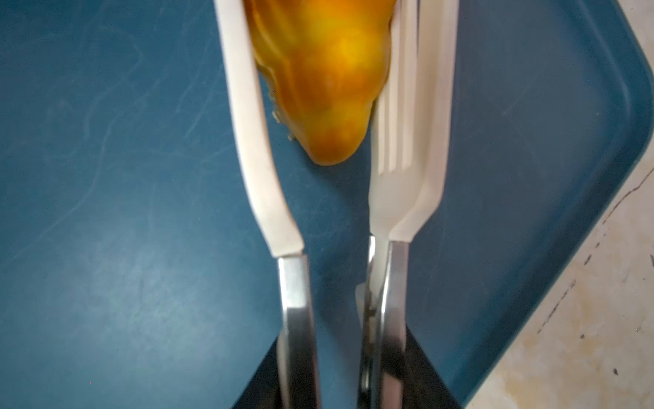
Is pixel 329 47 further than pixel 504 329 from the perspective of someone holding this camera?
No

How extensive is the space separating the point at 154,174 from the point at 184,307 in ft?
0.17

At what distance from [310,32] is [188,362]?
0.13 metres

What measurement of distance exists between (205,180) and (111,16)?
0.209 ft

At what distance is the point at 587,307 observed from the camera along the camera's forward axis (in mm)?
160

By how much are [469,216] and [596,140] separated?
3.83 inches

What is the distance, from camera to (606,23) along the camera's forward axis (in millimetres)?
127

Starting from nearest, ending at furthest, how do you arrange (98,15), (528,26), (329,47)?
(329,47), (98,15), (528,26)

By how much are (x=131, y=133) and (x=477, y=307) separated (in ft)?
0.60

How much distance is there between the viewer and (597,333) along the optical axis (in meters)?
0.16

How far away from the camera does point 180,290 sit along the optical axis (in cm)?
10.9

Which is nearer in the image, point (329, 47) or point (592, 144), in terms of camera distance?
point (329, 47)

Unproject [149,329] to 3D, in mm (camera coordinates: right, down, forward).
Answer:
(-74, 49, 109)

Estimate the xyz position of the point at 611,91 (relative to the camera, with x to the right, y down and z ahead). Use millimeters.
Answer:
(172, -65, 138)

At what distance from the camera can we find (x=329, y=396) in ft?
0.42

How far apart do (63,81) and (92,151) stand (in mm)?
24

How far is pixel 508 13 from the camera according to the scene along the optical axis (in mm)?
120

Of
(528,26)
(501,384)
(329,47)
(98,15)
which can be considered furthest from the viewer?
(501,384)

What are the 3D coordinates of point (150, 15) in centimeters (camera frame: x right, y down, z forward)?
(-6.6, -6.7, 9.6)

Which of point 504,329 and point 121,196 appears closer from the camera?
point 121,196

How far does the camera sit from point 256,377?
0.241ft

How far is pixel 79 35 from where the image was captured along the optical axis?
0.09m

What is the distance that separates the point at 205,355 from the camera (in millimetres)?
114
